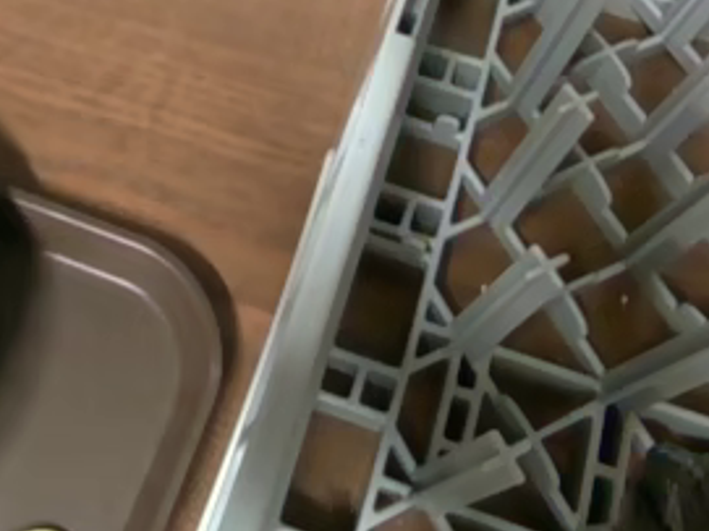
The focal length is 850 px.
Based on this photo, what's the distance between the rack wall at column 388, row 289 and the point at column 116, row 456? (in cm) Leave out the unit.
11.2
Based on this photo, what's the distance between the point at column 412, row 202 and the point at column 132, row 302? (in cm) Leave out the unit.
10.8
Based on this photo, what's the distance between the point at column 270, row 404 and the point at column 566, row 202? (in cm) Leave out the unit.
17.9
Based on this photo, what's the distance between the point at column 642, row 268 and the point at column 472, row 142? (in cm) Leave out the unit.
7.5
